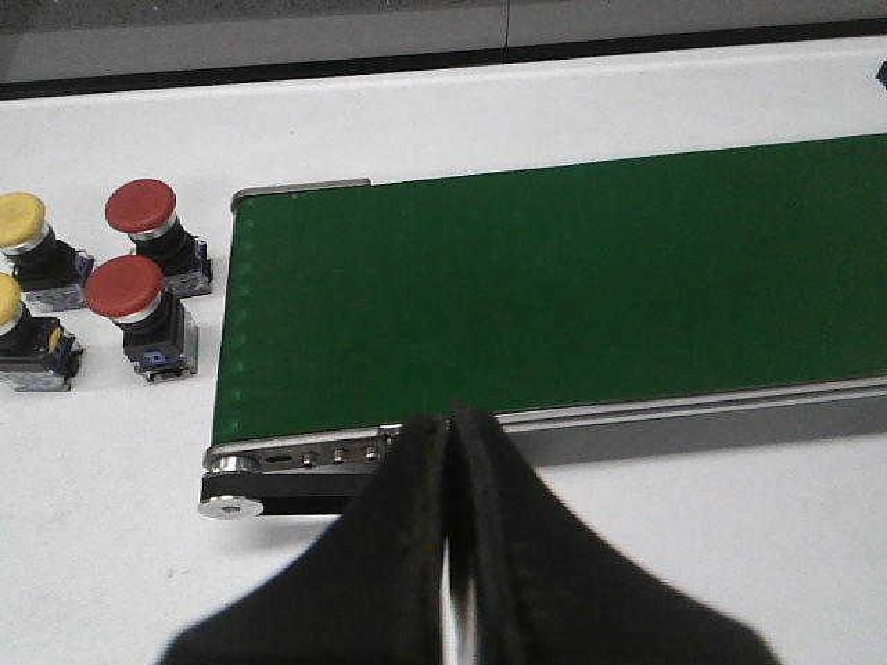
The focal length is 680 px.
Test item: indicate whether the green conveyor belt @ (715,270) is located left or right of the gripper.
Right

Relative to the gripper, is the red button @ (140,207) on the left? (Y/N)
Y

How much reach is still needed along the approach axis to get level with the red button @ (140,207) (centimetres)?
27.7cm

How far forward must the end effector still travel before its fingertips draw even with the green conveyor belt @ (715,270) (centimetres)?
23.4cm

